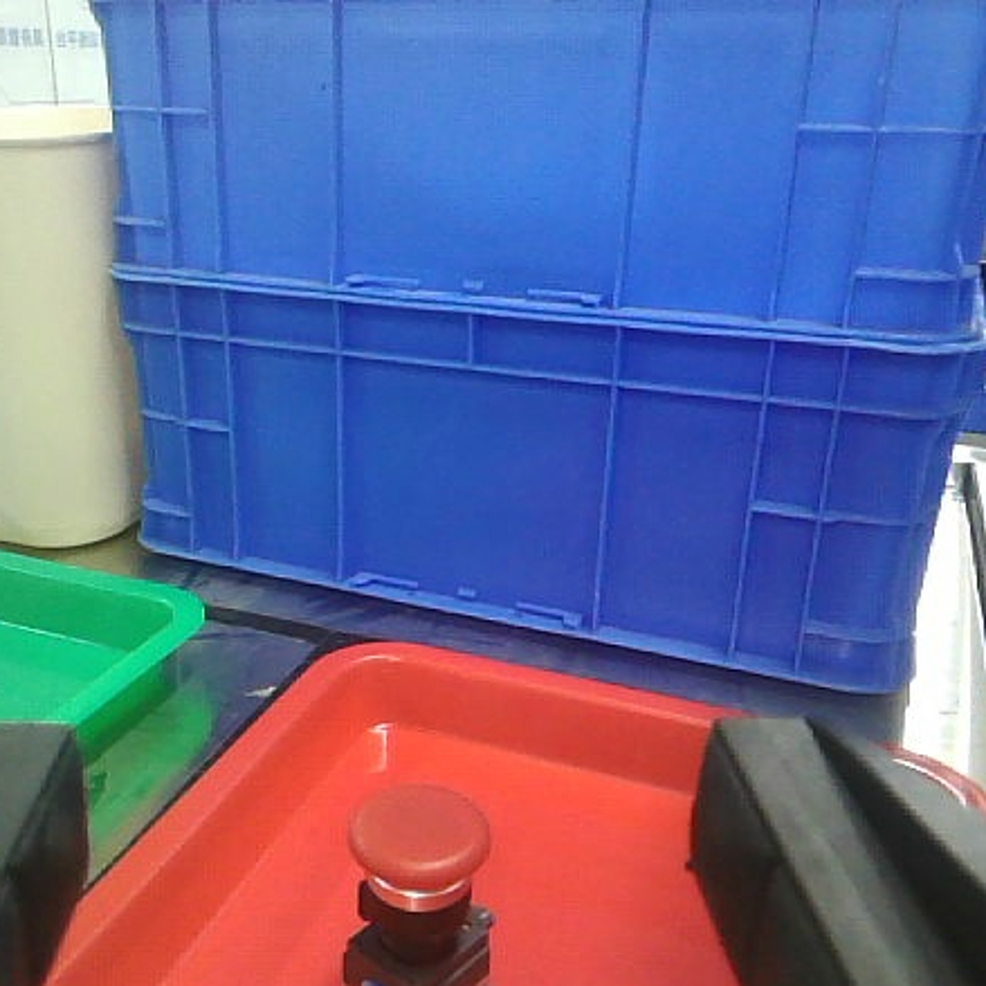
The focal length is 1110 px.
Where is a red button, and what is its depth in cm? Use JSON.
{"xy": [416, 836], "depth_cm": 29.5}
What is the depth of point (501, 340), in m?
0.515
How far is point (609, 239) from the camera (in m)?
0.483
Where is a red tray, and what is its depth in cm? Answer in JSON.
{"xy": [198, 966], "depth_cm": 35.4}
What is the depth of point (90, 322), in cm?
60.6
